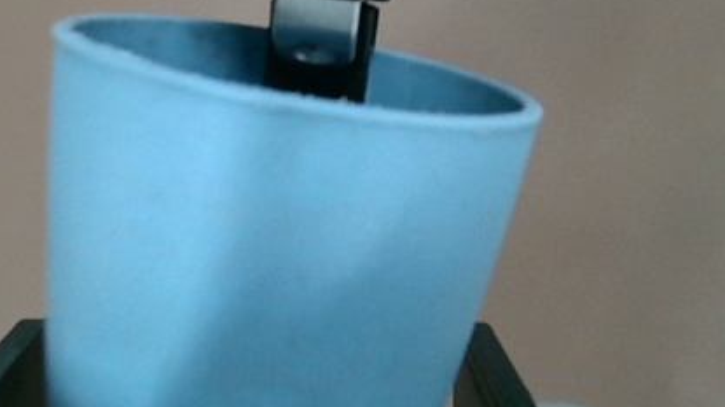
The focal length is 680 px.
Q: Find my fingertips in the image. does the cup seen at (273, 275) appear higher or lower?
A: Higher.
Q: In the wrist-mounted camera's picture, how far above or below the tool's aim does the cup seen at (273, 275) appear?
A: 1.6 in up.
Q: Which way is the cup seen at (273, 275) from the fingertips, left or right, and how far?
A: 0.3 in right.
